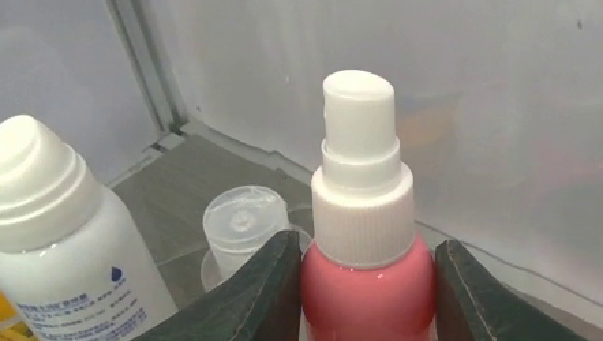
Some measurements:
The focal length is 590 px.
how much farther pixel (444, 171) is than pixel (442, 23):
73 millimeters
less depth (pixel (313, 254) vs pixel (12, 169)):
pixel (313, 254)
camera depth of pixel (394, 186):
119 millimeters
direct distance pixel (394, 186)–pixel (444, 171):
346 millimeters
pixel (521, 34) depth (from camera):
342 millimeters
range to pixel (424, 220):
498 millimeters
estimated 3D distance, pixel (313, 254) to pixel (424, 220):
381 millimeters
